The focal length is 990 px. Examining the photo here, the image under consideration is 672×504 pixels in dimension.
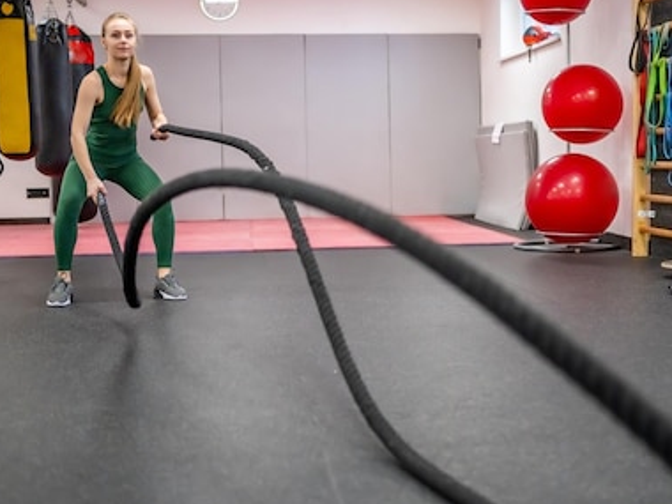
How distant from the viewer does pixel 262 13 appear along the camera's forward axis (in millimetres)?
10499

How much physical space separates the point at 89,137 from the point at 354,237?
349 centimetres

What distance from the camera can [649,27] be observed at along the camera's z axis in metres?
5.82

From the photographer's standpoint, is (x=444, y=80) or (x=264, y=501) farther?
(x=444, y=80)

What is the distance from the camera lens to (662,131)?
18.6 ft

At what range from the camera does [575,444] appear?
83.1 inches

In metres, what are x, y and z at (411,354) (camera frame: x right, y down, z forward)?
(0.24, 0.33, 3.18)

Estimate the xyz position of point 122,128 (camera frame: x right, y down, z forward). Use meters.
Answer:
(-0.94, -0.55, 4.44)

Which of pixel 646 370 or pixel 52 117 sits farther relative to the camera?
pixel 52 117

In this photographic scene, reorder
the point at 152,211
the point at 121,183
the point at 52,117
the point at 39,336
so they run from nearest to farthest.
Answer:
the point at 152,211
the point at 39,336
the point at 121,183
the point at 52,117

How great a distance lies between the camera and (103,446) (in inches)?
88.5

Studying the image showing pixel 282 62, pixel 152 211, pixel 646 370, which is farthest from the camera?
pixel 282 62

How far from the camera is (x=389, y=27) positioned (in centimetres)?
1057

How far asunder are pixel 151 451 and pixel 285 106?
8.64 metres

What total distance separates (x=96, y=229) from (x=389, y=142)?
320 cm

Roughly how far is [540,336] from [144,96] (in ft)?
12.8

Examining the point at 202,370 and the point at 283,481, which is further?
the point at 202,370

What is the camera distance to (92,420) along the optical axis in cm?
248

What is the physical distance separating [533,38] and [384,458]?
679 centimetres

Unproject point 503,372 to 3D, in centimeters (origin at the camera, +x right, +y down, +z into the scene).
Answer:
(48, 35, 287)

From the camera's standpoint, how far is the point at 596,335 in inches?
134

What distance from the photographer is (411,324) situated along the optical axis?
3.76 metres

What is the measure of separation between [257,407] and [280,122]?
8.25 m
